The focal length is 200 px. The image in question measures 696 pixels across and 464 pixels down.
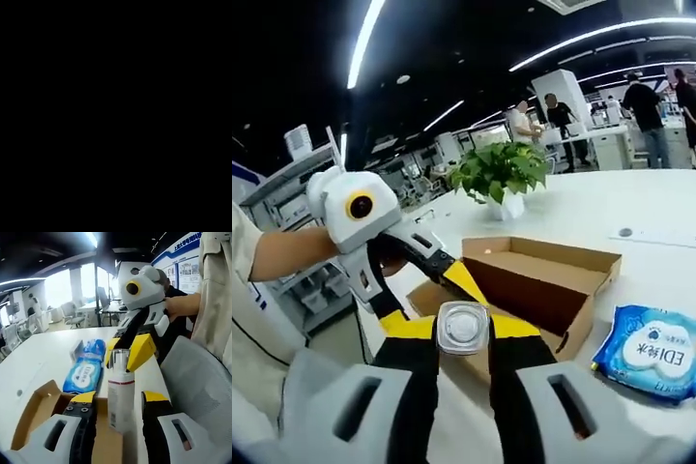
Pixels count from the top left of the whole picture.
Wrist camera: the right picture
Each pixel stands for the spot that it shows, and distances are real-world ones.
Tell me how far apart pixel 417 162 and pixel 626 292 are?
614.0cm

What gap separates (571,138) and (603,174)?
2.54 metres

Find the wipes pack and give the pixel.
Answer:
(646, 350)

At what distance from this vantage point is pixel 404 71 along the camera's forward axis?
232.8 centimetres

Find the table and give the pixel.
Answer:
[657, 207]

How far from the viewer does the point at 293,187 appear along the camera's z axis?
2541 millimetres

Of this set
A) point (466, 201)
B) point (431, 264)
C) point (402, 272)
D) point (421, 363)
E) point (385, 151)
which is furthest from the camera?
point (385, 151)

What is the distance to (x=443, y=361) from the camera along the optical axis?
12.00 inches

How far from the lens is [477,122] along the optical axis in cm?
540.9

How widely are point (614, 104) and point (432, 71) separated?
4464 millimetres

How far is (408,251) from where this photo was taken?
0.19 m

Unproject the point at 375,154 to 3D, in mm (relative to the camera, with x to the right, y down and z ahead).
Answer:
(-2638, -2285, 5362)

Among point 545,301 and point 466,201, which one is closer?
point 545,301

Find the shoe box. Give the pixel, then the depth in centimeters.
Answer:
[541,280], 27.6 centimeters

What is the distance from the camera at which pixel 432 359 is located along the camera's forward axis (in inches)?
2.62

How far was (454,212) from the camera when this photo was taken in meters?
1.17

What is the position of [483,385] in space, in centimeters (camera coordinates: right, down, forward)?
(2.9, 22.6, 23.7)

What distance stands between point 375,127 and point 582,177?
473.1 cm

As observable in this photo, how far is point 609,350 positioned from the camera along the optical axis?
0.560ft
